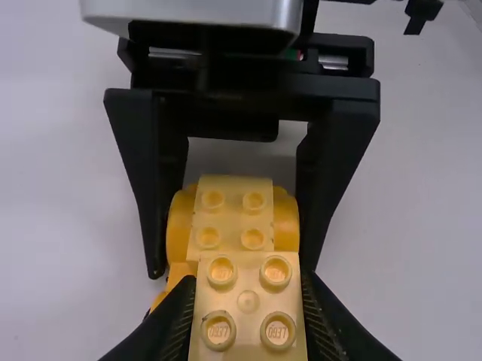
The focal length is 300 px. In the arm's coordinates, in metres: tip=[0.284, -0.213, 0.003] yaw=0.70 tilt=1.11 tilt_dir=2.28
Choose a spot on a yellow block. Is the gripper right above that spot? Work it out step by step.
Yellow block: at (248, 301)
Where the gripper would land: (248, 289)
Offset right in the picture ≈ 0.000 m
Offset up in the picture ≈ -0.006 m
Picture right, in the arm's axes = (cos(yaw), sin(yaw)) = (cos(0.70), sin(0.70)) = (0.765, 0.644)
Picture up, in the arm's axes = (-sin(yaw), cos(yaw)) = (-0.644, 0.765)
Move = offset right × picture right + offset up × picture up = 0.000 × (0.765, 0.644) + (-0.006) × (-0.644, 0.765) = (0.004, -0.005) m
Goal = tip + move = (0.284, -0.213) + (0.004, -0.005) = (0.288, -0.218) m
Length of the move = √(0.004² + (-0.005)²) = 0.006 m
Lined up (within 0.02 m)? 0.006 < 0.02, so yes
